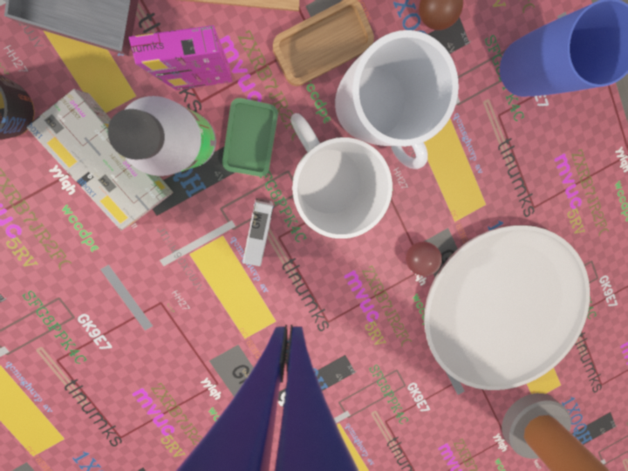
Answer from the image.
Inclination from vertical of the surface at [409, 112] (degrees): 5°
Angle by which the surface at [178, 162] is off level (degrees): 67°
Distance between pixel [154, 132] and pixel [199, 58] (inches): 3.3 inches
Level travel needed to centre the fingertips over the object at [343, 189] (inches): 2.7 inches
